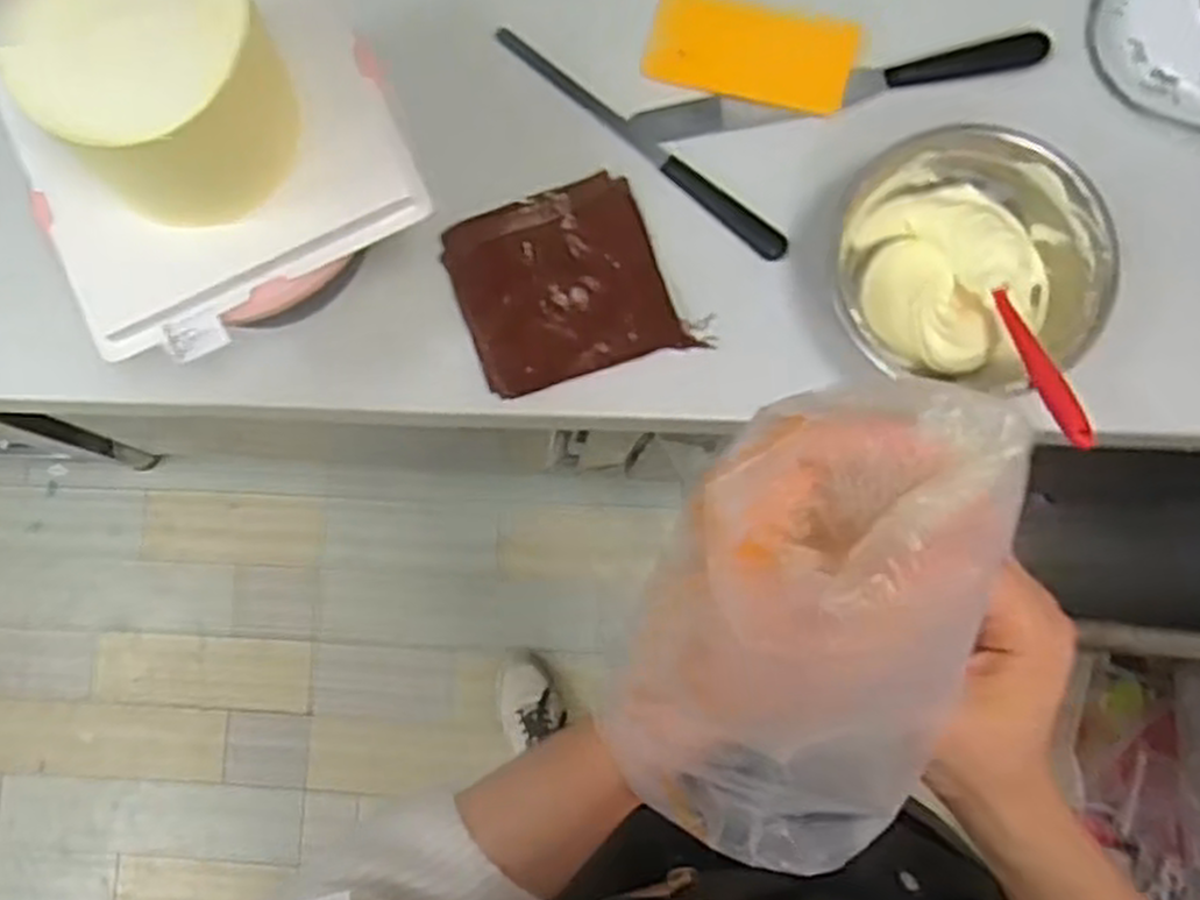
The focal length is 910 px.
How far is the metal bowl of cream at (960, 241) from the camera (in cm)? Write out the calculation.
Endpoints: (835, 258), (1119, 258)
Real span ~ 20.5 cm
Apparent span = 1119 - 835 = 284 px
Distance = focal length * real span / apparent span = 910 * 20.5 / 284 = 65.7 cm
